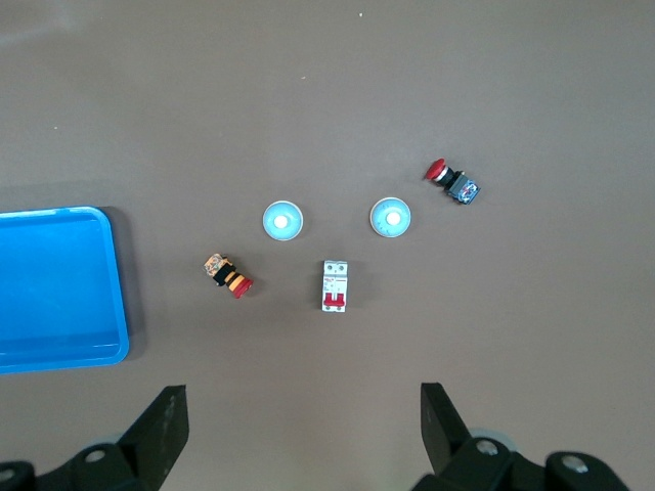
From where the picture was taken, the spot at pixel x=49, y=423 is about 69.9 centimeters away.
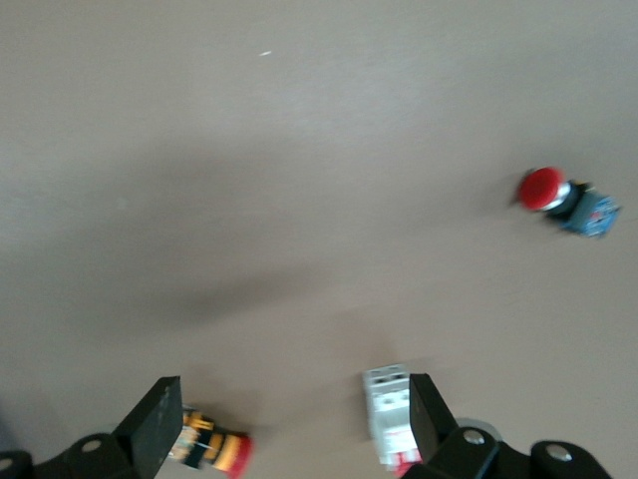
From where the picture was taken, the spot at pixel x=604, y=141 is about 34.3 centimeters away.
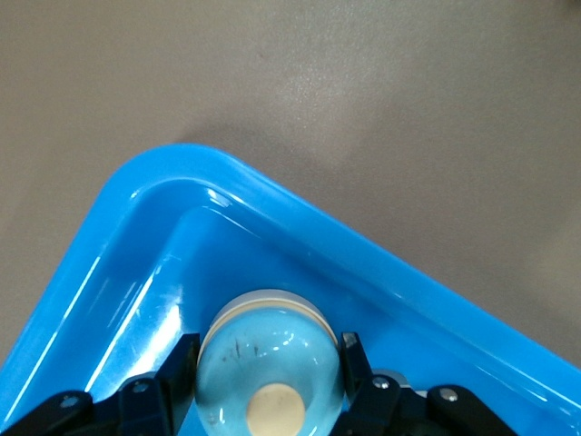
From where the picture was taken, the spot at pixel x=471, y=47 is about 15.3 centimeters away.
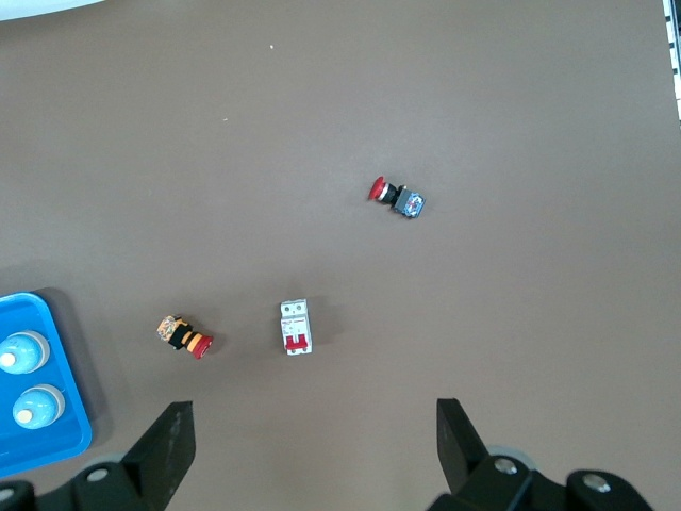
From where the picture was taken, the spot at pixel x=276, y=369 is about 65.7 centimeters away.
